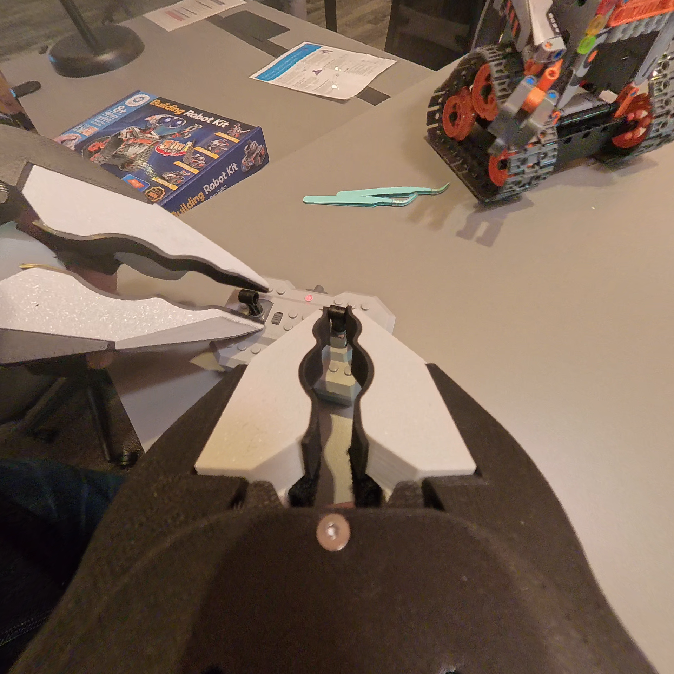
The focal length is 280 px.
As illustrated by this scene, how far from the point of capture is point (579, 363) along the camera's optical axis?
0.562 ft

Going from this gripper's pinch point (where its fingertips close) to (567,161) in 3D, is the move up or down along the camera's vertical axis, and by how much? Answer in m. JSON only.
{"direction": "up", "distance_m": 0.134}

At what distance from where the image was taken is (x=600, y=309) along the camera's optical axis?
0.611 ft

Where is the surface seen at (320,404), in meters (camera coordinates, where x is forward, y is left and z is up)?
(0.173, 0.010, -0.041)

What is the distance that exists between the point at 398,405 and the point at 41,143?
17.3 centimetres

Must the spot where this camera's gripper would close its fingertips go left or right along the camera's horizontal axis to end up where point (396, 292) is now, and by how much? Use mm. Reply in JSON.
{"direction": "right", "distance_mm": 43}

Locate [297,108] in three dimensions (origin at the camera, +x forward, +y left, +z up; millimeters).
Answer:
(596, 83, 482)

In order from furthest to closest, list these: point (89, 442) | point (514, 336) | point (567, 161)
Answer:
point (89, 442) > point (567, 161) > point (514, 336)

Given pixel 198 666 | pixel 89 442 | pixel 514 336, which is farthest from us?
pixel 89 442

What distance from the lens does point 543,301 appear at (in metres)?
0.193

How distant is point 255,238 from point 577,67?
0.796ft

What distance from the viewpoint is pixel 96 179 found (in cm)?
12.2

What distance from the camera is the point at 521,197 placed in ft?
0.785

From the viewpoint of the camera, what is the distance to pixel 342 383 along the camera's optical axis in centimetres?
14.9

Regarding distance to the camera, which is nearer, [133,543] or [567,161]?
[133,543]

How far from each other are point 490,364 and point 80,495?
0.399m

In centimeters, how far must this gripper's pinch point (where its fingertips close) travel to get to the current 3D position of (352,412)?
6.3

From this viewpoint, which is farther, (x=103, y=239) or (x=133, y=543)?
(x=103, y=239)

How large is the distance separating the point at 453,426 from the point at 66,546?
339 mm

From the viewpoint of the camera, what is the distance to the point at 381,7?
3013mm

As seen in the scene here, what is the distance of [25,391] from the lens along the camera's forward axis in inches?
26.74

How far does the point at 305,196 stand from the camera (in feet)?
0.863

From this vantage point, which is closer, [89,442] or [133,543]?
[133,543]

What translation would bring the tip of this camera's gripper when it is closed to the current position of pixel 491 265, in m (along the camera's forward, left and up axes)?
(0.058, -0.114, 0.038)

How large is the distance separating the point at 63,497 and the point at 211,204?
0.313 metres

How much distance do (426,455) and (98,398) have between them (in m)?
1.408

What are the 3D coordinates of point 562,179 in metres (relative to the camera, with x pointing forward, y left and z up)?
(0.245, -0.195, 0.136)
